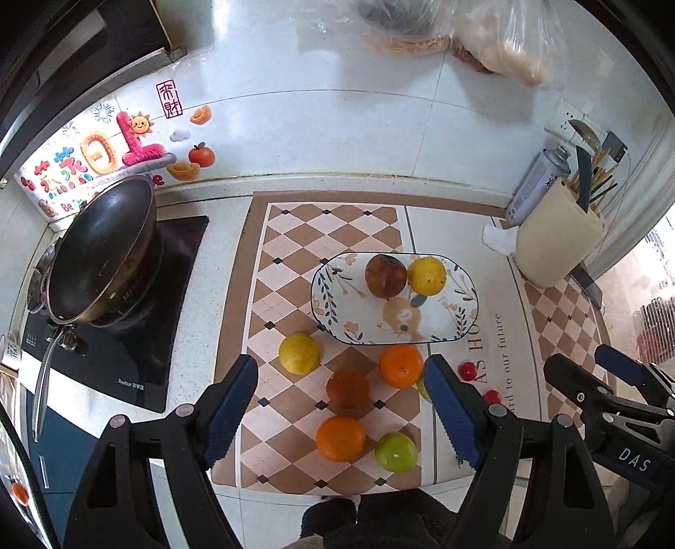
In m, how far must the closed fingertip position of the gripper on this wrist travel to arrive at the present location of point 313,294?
0.265

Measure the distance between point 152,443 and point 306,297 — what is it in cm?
36.8

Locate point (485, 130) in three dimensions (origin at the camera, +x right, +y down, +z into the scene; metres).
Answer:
(0.288, -0.307, 0.379)

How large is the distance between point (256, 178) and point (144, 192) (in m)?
0.240

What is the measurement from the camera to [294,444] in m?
0.312

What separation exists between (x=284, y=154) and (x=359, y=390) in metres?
0.443

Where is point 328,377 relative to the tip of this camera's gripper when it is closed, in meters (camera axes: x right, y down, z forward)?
(-0.015, 0.098, 0.230)

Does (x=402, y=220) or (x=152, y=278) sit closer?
(x=152, y=278)

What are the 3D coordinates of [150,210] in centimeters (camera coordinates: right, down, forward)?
(-29.1, -11.8, 30.8)

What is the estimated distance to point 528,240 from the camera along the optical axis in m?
0.418

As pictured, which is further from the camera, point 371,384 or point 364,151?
point 364,151

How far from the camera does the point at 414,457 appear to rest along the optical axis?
0.905 ft

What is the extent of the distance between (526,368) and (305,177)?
576 mm

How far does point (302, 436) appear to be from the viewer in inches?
12.54

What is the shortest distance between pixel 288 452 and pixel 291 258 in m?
0.321

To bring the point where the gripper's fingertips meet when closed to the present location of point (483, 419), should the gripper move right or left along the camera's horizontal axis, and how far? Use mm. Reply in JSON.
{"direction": "right", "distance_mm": 48}

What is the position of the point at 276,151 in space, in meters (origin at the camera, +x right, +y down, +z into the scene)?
(-0.124, -0.266, 0.449)

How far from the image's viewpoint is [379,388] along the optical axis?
1.165 feet

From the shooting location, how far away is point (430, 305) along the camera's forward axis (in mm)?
412

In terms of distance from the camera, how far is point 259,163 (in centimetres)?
47.2

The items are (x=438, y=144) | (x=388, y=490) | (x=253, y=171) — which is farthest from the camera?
(x=253, y=171)

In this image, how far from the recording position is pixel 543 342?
1.271ft

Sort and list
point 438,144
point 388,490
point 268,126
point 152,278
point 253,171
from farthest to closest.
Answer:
point 253,171 > point 438,144 > point 268,126 > point 152,278 > point 388,490

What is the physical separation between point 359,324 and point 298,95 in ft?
1.292

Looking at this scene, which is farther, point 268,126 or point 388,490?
point 268,126

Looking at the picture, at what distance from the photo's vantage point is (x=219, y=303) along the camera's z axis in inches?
16.08

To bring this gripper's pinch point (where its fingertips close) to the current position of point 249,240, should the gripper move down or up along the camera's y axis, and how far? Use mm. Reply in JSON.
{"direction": "up", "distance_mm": 122}
